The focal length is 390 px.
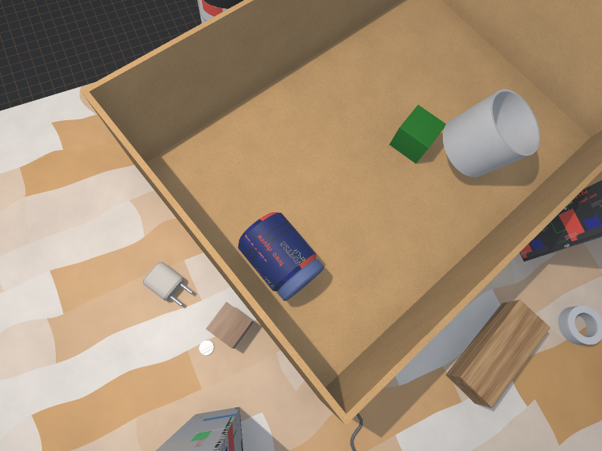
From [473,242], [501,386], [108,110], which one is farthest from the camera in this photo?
[473,242]

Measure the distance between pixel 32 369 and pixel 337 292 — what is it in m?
0.379

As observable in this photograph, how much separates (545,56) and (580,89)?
0.245 feet

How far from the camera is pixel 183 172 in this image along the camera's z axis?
552 millimetres

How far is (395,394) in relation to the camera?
0.489 metres

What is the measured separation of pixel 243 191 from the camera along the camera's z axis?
551mm

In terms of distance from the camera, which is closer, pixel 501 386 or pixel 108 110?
pixel 108 110

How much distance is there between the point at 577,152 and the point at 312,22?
44.9 cm

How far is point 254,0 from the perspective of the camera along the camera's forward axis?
44.4 cm

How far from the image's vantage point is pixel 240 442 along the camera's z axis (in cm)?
43.2

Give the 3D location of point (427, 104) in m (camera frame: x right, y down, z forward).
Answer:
(0.203, -0.194, 0.621)

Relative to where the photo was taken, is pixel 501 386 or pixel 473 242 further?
pixel 473 242

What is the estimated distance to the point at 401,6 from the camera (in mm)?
677

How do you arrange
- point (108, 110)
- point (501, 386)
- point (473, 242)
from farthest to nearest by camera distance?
point (473, 242) → point (501, 386) → point (108, 110)

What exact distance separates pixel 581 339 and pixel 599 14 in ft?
1.429

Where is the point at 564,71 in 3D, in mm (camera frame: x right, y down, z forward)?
(409, -239, 597)

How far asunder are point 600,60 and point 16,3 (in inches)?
69.90

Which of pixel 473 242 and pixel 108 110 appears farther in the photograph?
pixel 473 242

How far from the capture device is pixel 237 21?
453 mm

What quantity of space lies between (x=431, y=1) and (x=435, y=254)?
0.464 metres

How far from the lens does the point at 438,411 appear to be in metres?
0.487

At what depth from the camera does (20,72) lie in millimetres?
1329

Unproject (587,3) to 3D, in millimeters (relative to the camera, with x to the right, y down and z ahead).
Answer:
(387, -300, 519)
